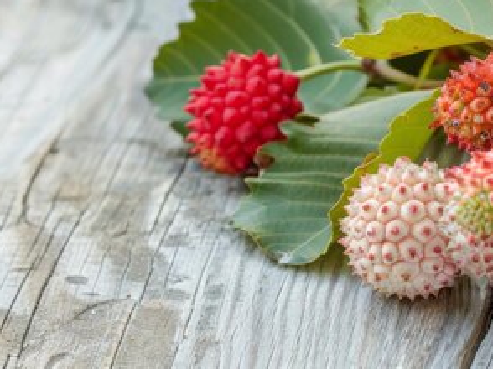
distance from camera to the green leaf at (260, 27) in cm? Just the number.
48.8
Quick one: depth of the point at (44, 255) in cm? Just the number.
44.3
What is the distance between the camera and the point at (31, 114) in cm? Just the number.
50.4
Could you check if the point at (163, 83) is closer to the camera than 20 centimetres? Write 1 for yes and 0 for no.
0
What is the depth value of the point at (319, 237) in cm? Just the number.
42.9
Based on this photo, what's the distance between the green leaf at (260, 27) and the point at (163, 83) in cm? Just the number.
2.3
